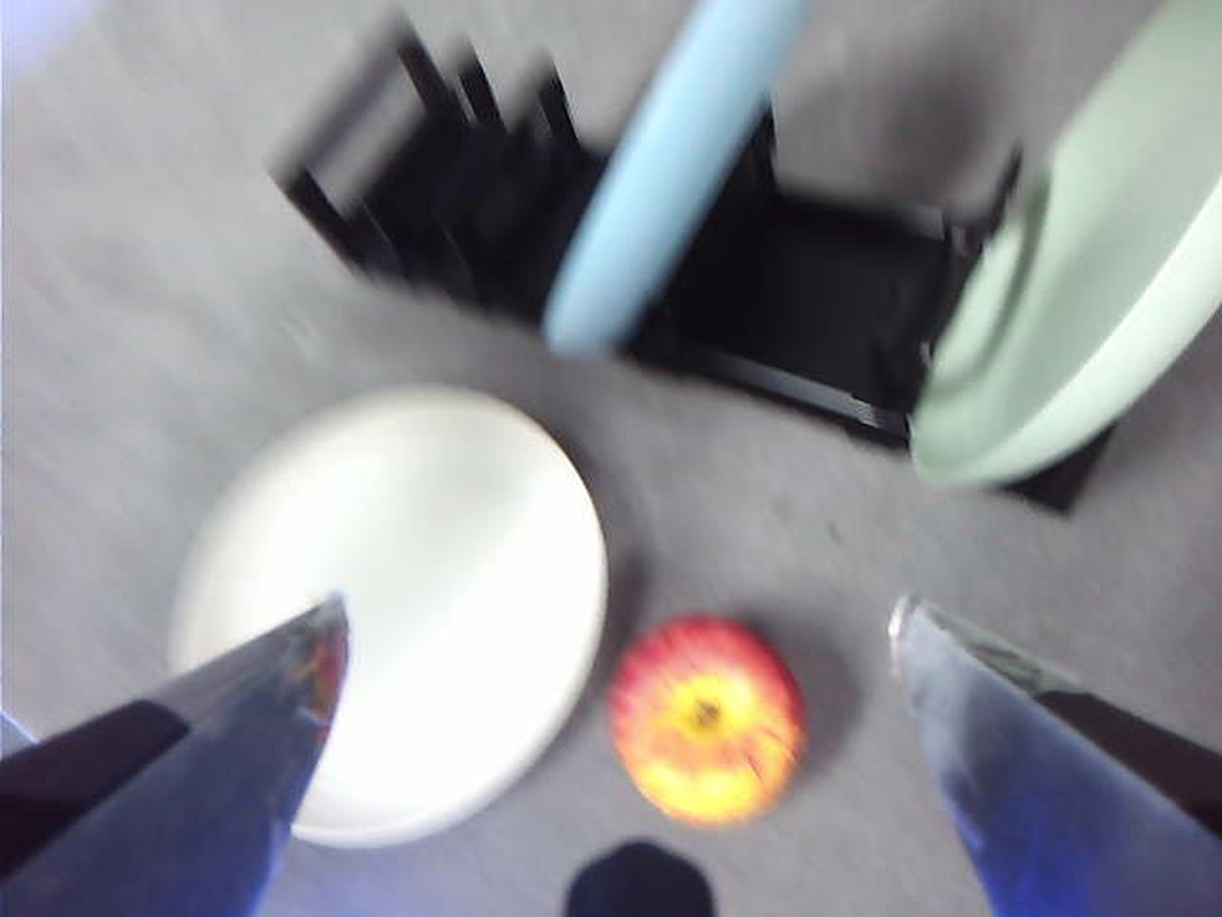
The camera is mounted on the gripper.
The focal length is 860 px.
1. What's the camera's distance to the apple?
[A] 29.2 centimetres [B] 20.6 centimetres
A
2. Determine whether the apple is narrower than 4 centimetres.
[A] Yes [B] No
B
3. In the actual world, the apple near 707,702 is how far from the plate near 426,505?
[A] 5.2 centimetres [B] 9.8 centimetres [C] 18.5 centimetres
C
